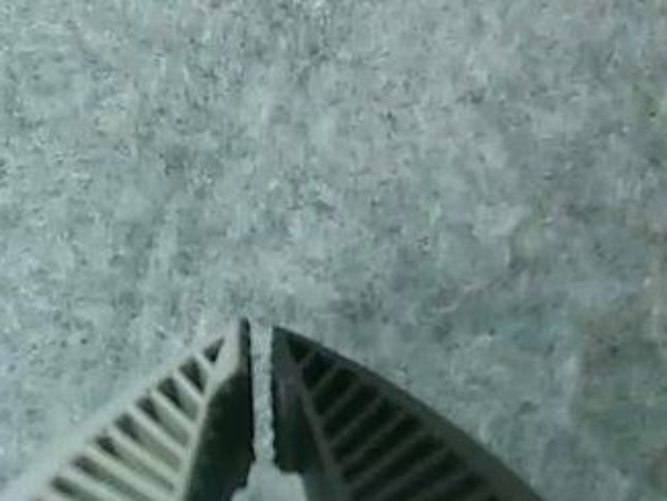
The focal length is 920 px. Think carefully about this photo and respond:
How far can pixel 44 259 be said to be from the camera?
0.589 feet

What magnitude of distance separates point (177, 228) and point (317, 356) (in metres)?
0.06

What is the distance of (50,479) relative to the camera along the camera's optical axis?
10.0cm

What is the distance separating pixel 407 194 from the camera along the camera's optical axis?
0.596 feet

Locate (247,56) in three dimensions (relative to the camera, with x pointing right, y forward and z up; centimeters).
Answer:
(-1.8, 18.6, 3.9)

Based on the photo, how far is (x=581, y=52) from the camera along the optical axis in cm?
18.8

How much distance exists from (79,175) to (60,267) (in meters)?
0.02

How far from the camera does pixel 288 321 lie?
0.582 feet

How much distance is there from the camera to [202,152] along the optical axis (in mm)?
183

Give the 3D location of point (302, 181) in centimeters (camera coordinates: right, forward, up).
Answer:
(-0.6, 18.2, 1.4)

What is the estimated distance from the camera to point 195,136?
0.18 metres

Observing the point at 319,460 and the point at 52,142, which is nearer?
the point at 319,460

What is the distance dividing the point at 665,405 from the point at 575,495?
24mm

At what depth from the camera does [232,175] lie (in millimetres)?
182

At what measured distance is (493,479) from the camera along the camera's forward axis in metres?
0.10

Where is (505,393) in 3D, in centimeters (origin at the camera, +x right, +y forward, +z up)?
(3.2, 17.5, -2.7)

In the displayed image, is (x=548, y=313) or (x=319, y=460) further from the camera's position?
(x=548, y=313)

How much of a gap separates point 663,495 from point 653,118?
0.07 meters

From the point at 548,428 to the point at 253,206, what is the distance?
70 mm
